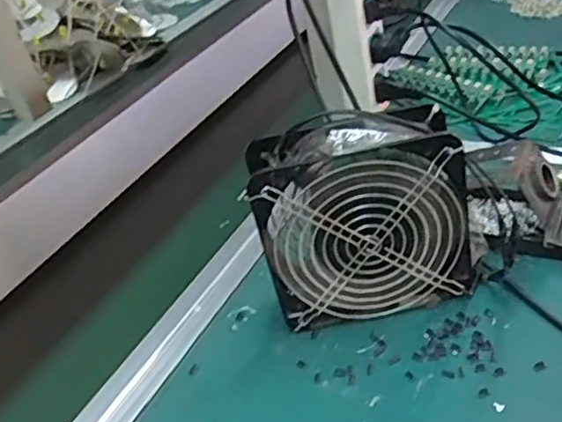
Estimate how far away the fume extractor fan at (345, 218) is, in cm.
49.0
